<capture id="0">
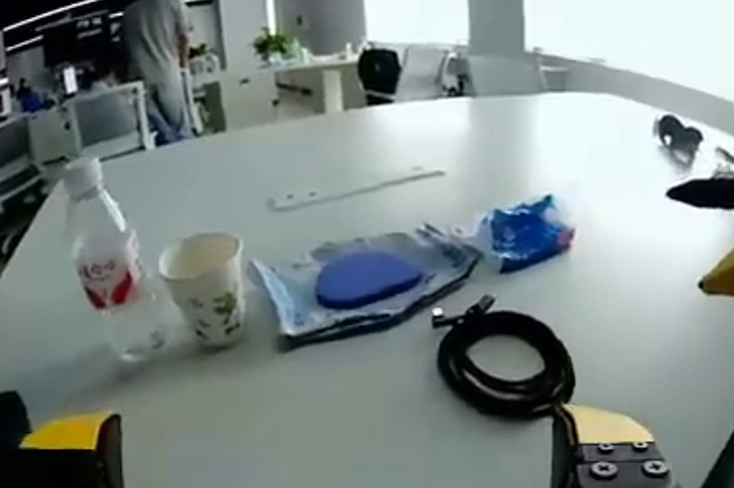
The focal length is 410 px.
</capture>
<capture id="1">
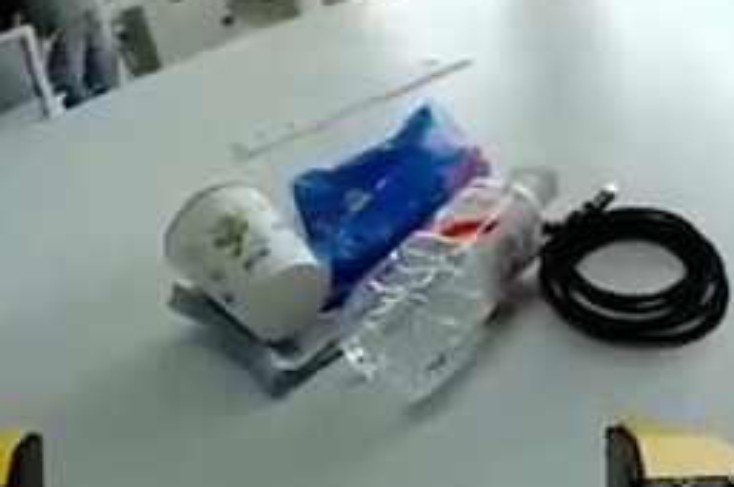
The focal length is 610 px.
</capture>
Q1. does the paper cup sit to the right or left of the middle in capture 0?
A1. left

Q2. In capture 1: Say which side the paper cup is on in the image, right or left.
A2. left

